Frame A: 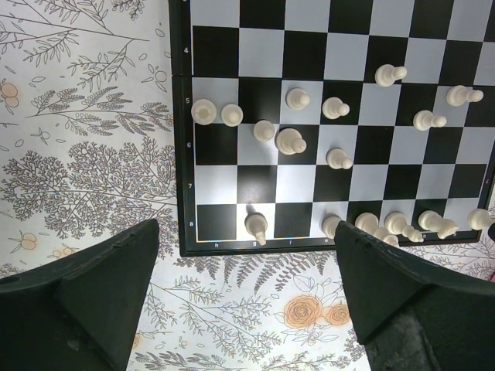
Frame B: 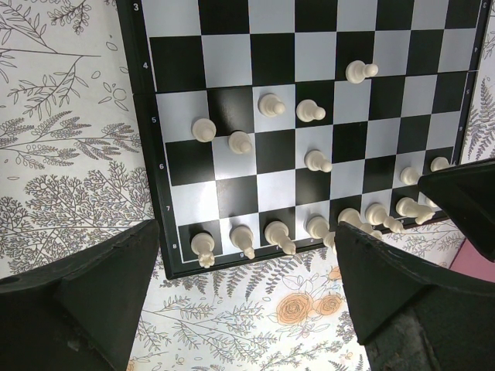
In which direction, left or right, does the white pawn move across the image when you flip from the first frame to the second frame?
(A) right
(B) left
B
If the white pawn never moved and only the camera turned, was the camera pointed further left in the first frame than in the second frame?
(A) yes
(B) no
A
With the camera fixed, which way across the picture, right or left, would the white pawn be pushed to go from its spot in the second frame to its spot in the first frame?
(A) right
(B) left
A
